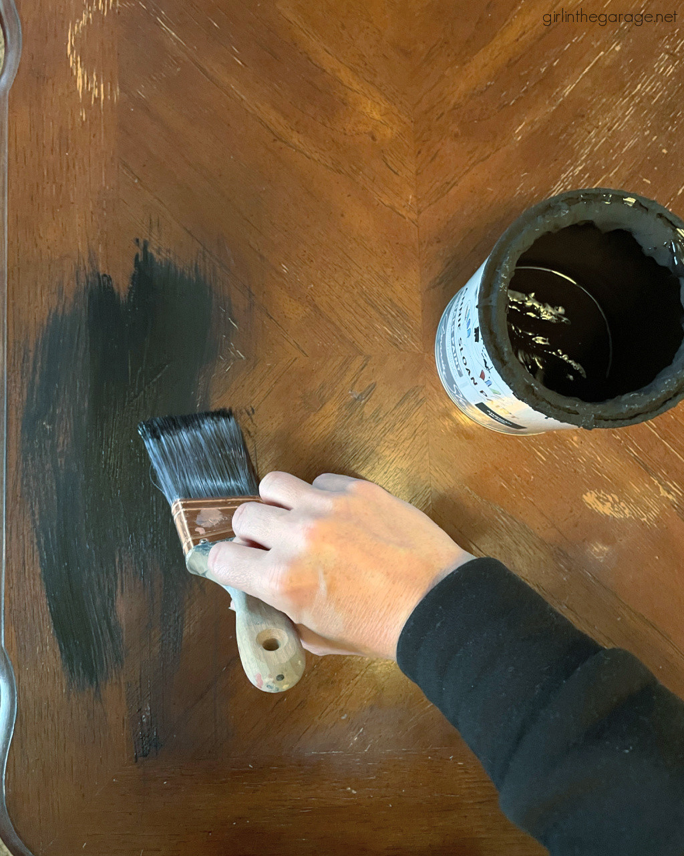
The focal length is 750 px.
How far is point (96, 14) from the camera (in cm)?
44.5
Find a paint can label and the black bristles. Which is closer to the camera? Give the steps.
Paint can label: pixel (479, 370), depth ~ 36.1 cm
Black bristles: pixel (200, 455), depth ~ 42.5 cm
Depths: 36.1 < 42.5
Answer: paint can label
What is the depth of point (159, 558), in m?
0.425
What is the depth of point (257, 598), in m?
0.381
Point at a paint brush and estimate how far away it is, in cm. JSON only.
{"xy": [207, 519], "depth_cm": 41.4}
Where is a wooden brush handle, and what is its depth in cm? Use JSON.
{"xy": [258, 631], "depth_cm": 36.6}
